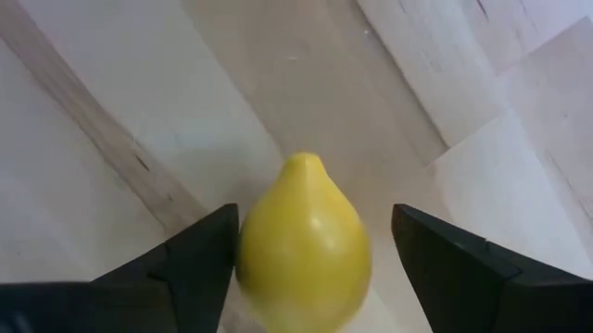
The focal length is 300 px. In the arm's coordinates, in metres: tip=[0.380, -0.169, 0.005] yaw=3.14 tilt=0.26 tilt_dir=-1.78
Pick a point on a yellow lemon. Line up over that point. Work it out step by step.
Yellow lemon: pixel (305, 254)
Spot straight below the gripper: (324, 216)
Offset right in the picture ≈ -0.010 m
Offset up in the picture ≈ -0.004 m
Picture right, in the arm's axes = (cos(yaw), sin(yaw)) = (cos(3.14), sin(3.14)) = (-1.000, 0.002)
Picture up, in the arm's axes = (-sin(yaw), cos(yaw)) = (-0.002, -1.000)
Move = offset right * picture right + offset up * picture up = -0.010 * (-1.000, 0.002) + (-0.004) * (-0.002, -1.000) = (0.010, 0.004) m
Target = tip + move = (0.380, -0.169) + (0.010, 0.004) = (0.390, -0.165) m
Length of the move = sqrt(0.010^2 + 0.004^2) = 0.011 m
Lined up already (within 0.02 m)? 0.011 < 0.02, so yes
